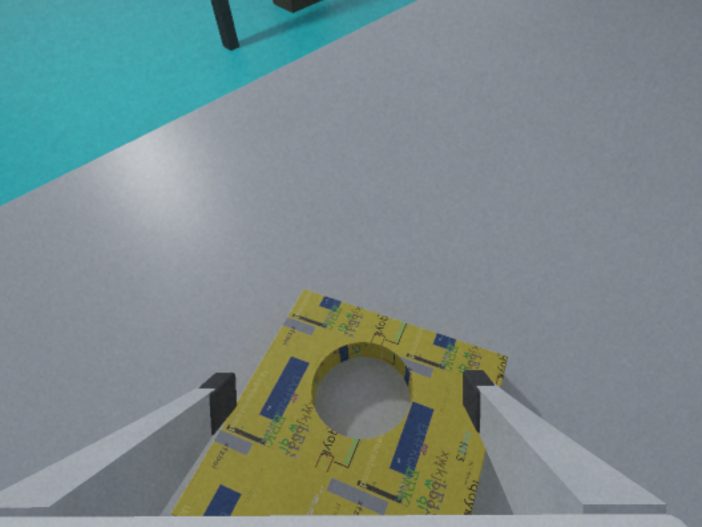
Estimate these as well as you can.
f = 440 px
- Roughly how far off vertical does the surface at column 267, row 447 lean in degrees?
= 90
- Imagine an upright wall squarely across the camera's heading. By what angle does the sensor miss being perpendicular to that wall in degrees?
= 39
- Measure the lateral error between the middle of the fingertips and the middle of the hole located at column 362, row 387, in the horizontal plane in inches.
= 0.7
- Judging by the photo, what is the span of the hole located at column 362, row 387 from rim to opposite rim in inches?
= 1.8
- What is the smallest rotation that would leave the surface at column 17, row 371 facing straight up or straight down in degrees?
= 0
